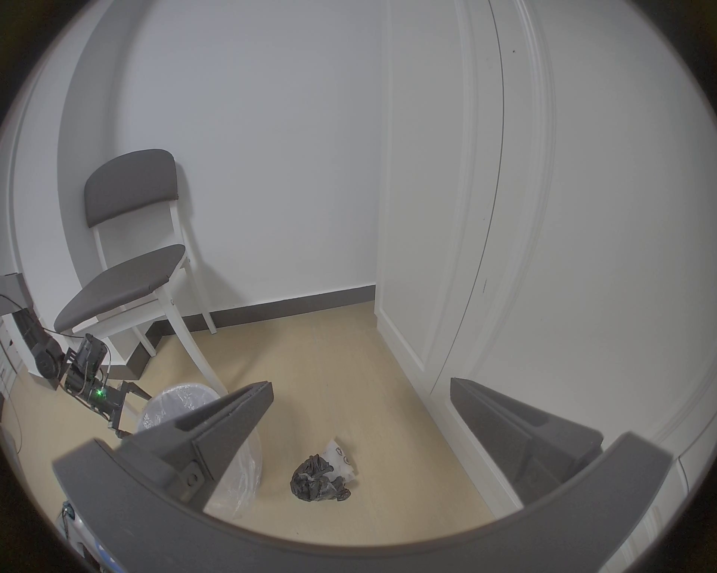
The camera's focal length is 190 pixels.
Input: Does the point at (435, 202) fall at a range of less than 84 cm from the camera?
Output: yes
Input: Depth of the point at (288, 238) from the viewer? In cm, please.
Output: That's 73.8 cm.
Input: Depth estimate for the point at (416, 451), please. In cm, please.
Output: The depth is 40.0 cm.
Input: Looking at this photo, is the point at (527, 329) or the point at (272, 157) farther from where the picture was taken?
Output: My answer is the point at (272, 157).
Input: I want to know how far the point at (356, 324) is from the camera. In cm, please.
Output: 86.5 cm.
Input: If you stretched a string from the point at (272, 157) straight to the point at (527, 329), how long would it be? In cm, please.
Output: I'd say 82.8 cm.
